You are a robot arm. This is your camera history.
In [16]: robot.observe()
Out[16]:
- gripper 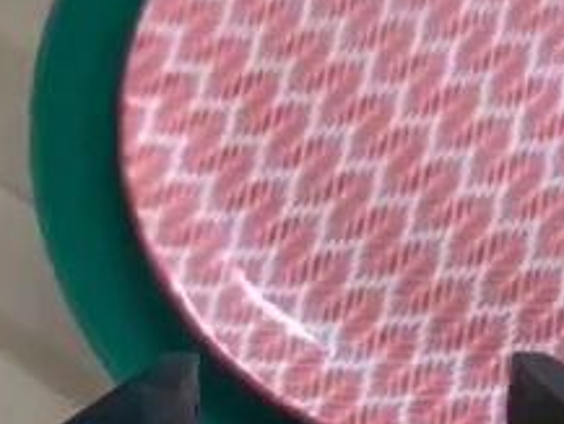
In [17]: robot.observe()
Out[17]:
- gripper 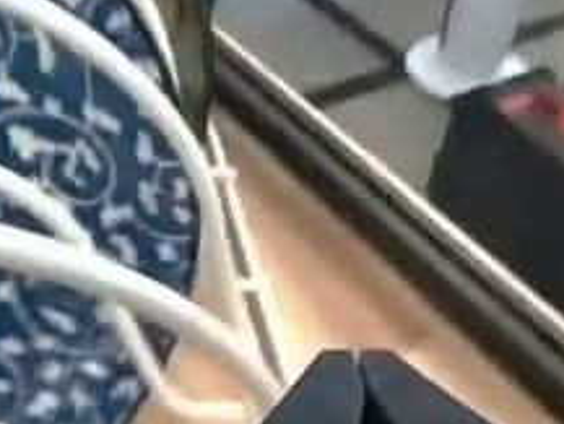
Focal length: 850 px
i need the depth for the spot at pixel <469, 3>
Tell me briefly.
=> Somewhere near 189.6 cm.
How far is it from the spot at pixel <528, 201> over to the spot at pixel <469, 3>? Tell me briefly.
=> It's about 78.6 cm.
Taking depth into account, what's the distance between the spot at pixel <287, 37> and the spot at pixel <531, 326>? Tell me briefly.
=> Approximately 190.8 cm.
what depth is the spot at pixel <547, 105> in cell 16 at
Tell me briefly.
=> About 26.5 cm from the camera.
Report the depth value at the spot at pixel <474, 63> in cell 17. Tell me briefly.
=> It's roughly 198.4 cm from the lens.
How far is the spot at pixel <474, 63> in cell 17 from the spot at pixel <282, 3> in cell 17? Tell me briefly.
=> roughly 59.1 cm
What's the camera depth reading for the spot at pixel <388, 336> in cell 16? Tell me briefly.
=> The camera is 24.6 cm from the spot at pixel <388, 336> in cell 16.
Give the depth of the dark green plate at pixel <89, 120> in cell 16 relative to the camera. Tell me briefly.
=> It's about 25.5 cm away.
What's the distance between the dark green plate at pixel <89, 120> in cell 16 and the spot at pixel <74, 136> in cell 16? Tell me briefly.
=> I get 0.8 cm.
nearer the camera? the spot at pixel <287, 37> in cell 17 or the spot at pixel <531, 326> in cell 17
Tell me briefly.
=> That would be the spot at pixel <531, 326> in cell 17.
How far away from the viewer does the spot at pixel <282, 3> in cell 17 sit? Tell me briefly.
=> It's about 230.1 cm away.
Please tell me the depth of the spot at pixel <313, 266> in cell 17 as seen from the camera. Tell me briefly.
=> I'd say 35.2 cm.
